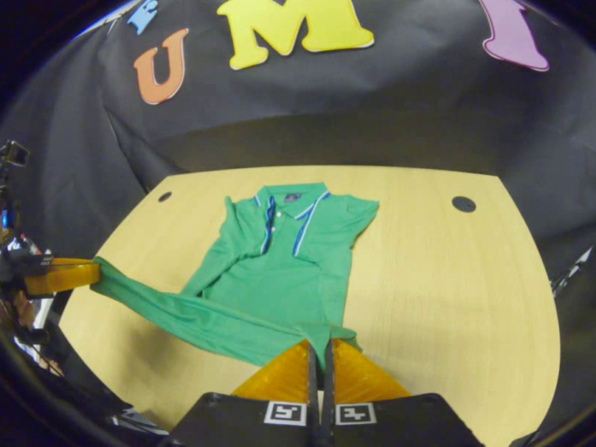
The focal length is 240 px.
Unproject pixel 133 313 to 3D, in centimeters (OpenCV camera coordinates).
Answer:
(-32.2, 18.3, 33.7)

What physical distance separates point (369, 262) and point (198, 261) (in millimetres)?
309

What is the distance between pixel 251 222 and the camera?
470 millimetres

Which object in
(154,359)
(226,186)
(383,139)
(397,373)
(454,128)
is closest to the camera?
(397,373)

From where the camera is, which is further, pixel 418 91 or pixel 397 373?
pixel 418 91

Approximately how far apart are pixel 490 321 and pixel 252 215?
1.562 feet

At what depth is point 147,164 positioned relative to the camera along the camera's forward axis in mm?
802

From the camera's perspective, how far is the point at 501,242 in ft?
0.98

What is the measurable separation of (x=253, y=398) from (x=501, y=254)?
0.42 metres

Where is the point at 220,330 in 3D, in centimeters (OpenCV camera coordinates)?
(-10.8, 15.7, 27.3)

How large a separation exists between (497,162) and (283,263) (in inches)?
22.03

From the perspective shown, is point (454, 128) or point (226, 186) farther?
point (226, 186)

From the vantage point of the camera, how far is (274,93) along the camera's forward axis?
1.520 feet

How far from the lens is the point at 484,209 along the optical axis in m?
0.37

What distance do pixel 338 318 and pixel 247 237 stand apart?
0.769 ft

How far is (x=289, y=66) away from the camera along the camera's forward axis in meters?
0.40

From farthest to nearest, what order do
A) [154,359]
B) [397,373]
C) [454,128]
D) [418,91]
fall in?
[454,128]
[418,91]
[154,359]
[397,373]

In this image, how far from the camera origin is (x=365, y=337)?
25.0cm

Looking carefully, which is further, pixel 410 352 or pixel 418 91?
pixel 418 91

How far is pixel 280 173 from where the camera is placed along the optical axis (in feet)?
2.05

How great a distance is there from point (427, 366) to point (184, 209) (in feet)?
2.12

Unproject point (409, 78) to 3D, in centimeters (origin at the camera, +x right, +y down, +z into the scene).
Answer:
(19.9, -32.3, 33.5)

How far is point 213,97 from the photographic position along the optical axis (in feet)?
1.69
